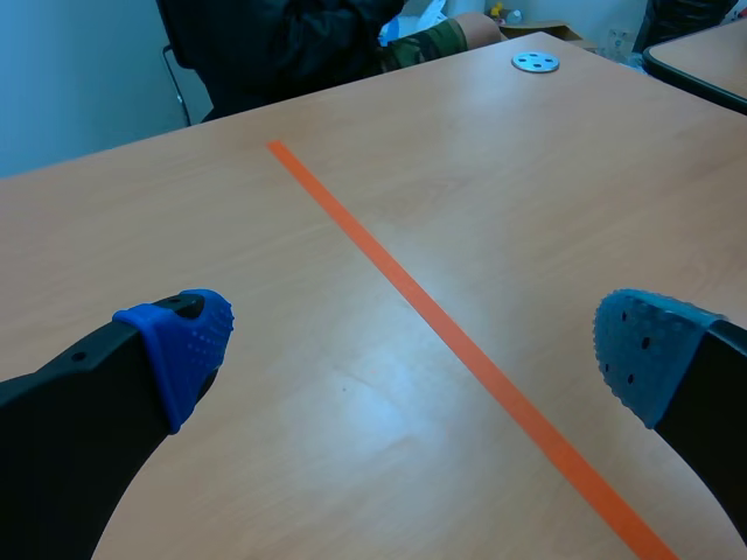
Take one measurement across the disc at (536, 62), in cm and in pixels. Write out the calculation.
True size: about 7.1 cm
Edge pixels: (511, 62), (558, 62)
Size in the image = 558 - 511 = 47 px
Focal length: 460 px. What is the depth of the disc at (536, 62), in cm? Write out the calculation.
Distance from the camera = focal length * true size / size in the image = 460 * 7.1 / 47 = 69.5 cm
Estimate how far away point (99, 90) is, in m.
0.937
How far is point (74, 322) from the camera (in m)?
0.378
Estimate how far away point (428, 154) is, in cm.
52.9
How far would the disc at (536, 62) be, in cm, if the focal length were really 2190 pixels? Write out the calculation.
Distance from the camera = focal length * true size / size in the image = 2190 * 7.1 / 47 = 330.8 cm
